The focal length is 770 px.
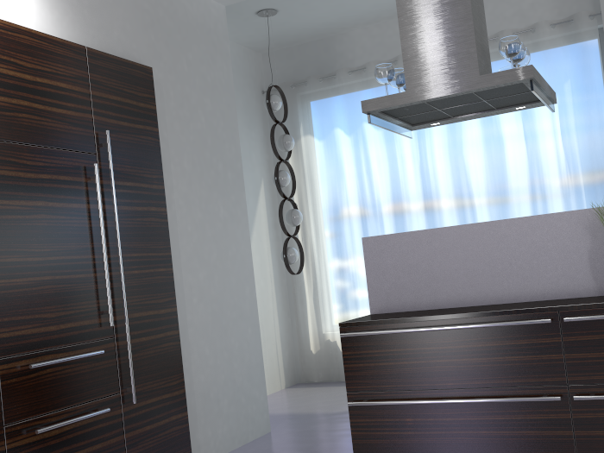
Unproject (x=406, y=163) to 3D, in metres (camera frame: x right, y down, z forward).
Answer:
(1.01, -0.61, 7.42)

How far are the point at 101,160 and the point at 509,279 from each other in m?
2.30

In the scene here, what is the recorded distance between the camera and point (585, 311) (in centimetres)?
346

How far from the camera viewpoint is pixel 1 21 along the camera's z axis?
367 centimetres

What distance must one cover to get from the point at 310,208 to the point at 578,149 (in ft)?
8.64

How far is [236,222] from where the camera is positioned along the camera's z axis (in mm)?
5554

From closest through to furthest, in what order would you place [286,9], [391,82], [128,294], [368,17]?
[128,294]
[391,82]
[286,9]
[368,17]

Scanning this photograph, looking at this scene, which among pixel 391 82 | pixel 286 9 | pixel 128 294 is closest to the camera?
pixel 128 294

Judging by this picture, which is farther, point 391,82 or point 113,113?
point 391,82

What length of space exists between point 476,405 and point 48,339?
6.85 feet

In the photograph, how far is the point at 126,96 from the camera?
4.47m

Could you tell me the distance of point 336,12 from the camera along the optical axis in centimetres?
713

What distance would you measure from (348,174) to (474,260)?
3.62m

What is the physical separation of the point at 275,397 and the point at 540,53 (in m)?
3.95

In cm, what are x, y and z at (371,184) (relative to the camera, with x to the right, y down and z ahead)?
(69, -42, 757)

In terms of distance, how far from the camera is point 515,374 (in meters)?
3.59

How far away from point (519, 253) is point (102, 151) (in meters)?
2.33

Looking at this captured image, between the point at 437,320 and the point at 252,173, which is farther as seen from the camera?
the point at 252,173

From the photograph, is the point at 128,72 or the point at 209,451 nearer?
the point at 128,72

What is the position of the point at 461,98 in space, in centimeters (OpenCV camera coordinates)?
(93, -74, 448)

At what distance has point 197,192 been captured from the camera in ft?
16.8

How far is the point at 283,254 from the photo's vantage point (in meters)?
6.64

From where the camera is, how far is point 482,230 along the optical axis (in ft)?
13.6
